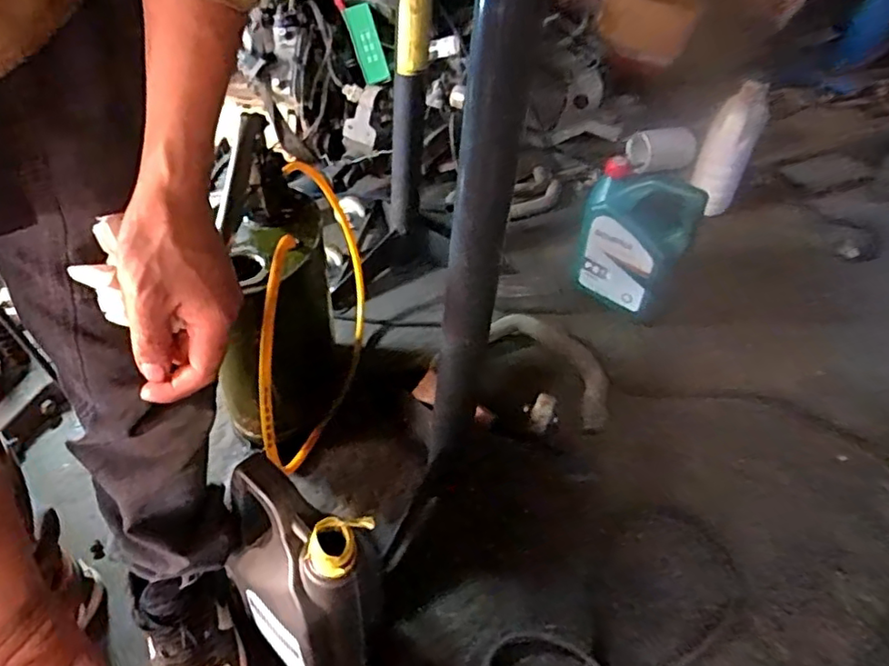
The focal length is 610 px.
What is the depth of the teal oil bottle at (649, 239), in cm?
121.6
